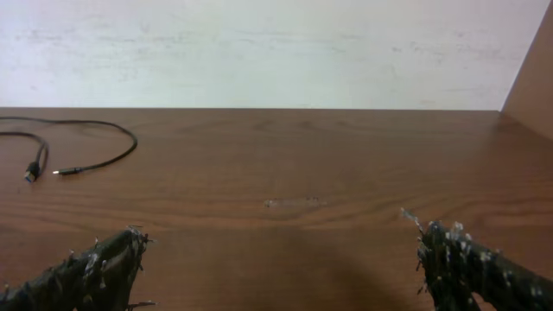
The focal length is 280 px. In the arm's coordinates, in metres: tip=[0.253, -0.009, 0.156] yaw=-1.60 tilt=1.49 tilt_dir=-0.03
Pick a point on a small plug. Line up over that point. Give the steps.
Small plug: pixel (33, 169)
Going straight down, the gripper lands: below the image
Error right in the image ≈ -0.338 m
Error up in the image ≈ 0.259 m
Image right, in the arm's axes = (cos(yaw), sin(yaw)) = (cos(-1.60), sin(-1.60)) = (-0.029, -1.000)
Image up, in the arm's axes = (-sin(yaw), cos(yaw)) = (1.000, -0.029)
Move = error right × image right + error up × image up = -0.338 × (-0.029, -1.000) + 0.259 × (1.000, -0.029) = (0.269, 0.330) m
Goal = tip + move = (0.253, -0.009) + (0.269, 0.330) = (0.522, 0.321) m
Distance to move = √(0.269² + 0.330²) = 0.426 m
Already lined up (within 0.02 m)? 0.426 ≥ 0.02, so no
